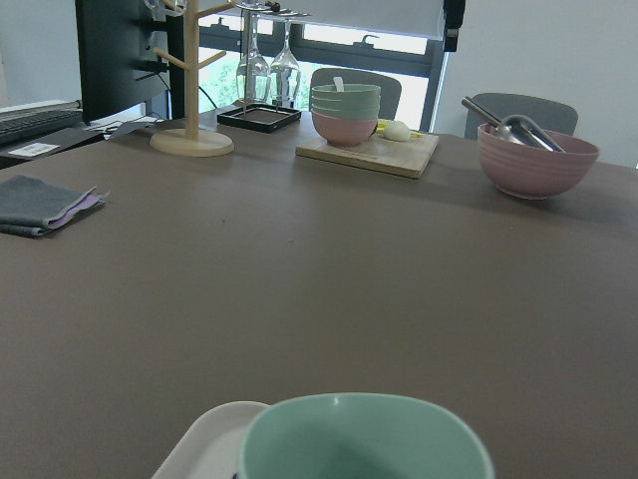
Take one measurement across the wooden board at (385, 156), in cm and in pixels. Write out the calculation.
Real span ~ 23.2 cm
Opposite edges: (313, 158), (430, 155)
Span in the image = sqrt((430 - 313)**2 + (158 - 155)**2) = 117 px
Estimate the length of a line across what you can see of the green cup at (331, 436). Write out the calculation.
Real span ~ 8.2 cm
Opposite edges: (246, 436), (476, 436)
Span in the image = 476 - 246 = 230 px
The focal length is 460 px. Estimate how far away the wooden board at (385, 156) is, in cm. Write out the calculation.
Distance from the camera = focal length * real span / span in the image = 460 * 23.2 / 117 = 91.2 cm
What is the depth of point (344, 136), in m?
0.87
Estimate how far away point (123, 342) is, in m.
0.35
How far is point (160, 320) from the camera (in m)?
0.38
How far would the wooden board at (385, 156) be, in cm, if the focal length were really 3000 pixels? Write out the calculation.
Distance from the camera = focal length * real span / span in the image = 3000 * 23.2 / 117 = 594.9 cm
